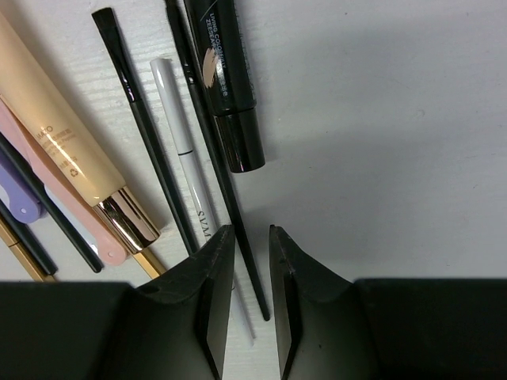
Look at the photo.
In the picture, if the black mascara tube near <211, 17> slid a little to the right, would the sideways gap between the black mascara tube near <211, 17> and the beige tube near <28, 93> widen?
yes
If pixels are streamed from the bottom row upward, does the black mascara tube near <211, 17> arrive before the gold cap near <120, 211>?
no
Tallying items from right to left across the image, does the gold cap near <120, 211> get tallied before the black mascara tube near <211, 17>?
no
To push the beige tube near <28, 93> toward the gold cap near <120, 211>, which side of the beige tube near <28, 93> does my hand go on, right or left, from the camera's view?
left
